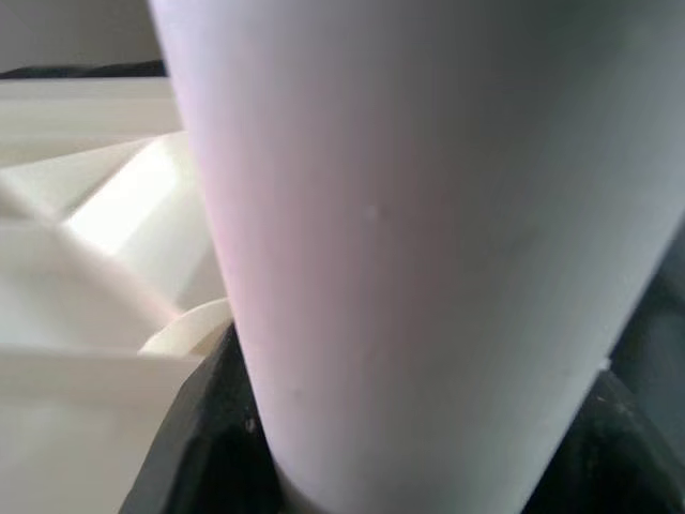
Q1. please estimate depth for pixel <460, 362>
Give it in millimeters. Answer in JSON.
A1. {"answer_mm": 52}

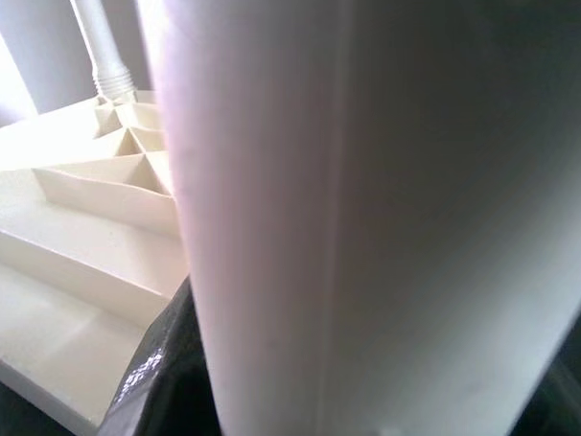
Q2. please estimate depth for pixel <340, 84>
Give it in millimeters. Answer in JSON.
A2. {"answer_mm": 42}

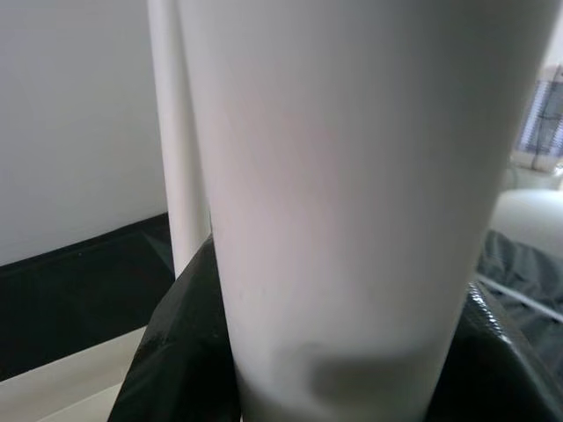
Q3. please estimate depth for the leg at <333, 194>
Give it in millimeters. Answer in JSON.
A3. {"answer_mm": 48}

